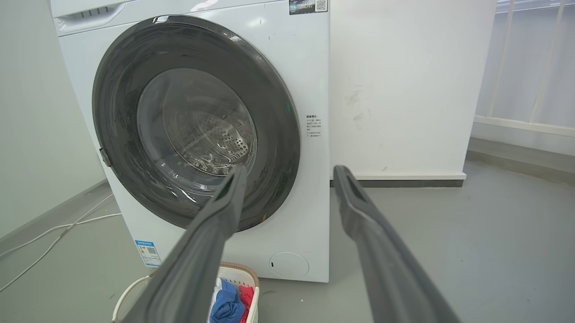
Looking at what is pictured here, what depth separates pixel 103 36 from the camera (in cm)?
44.9

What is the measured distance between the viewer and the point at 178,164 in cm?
60.7

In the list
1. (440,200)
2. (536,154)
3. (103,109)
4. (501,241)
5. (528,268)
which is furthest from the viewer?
(536,154)

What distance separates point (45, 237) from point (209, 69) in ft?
4.031

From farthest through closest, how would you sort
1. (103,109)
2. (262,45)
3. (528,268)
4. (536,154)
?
1. (536,154)
2. (528,268)
3. (103,109)
4. (262,45)

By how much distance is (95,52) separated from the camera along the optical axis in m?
0.465

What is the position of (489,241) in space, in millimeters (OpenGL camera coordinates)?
(720, -291, -758)

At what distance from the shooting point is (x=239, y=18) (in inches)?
15.86

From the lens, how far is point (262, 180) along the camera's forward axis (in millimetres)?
496

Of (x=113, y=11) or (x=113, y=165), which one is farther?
(x=113, y=165)

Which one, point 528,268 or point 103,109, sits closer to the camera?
point 103,109

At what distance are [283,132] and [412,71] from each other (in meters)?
0.780

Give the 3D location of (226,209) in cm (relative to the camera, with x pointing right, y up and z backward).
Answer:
(-2.2, -1.9, -8.2)

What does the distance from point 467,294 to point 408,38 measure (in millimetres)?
902

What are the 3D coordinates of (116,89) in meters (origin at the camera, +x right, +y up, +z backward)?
(-0.370, 0.151, -0.473)

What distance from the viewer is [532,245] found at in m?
0.717

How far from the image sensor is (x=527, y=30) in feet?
3.414

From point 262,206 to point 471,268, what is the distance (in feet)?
2.278

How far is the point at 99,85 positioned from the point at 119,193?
307 mm

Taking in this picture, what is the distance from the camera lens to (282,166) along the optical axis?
1.514ft

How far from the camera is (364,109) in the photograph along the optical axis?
1009 millimetres

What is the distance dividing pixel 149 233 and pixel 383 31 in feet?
3.640

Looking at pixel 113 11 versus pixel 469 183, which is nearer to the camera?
pixel 113 11
